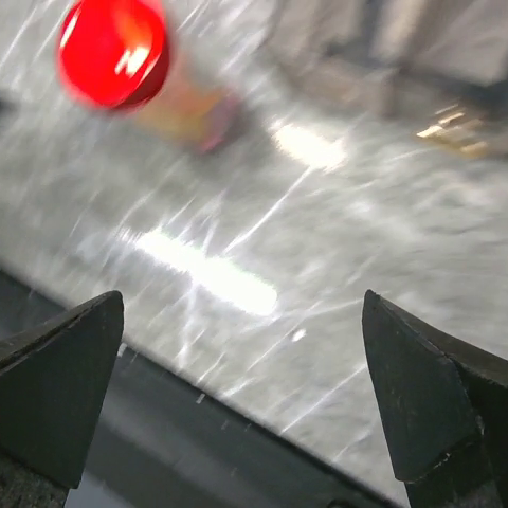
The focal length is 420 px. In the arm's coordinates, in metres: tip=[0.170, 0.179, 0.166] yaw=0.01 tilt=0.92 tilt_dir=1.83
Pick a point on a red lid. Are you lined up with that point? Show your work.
Red lid: pixel (113, 42)
Where the gripper would land, going straight down: (317, 279)
Error right in the image ≈ -0.077 m
Error up in the image ≈ 0.122 m
Image right, in the arm's axes = (cos(yaw), sin(yaw)) = (cos(0.01), sin(0.01)) = (1.000, 0.010)
Image up, in the arm's axes = (-sin(yaw), cos(yaw)) = (-0.010, 1.000)
Move = error right × image right + error up × image up = -0.077 × (1.000, 0.010) + 0.122 × (-0.010, 1.000) = (-0.078, 0.121) m
Target = tip + move = (0.170, 0.179) + (-0.078, 0.121) = (0.092, 0.300) m
Distance to move = √((-0.078)² + 0.121²) = 0.144 m
Lined up (within 0.02 m)? 0.144 ≥ 0.02, so no
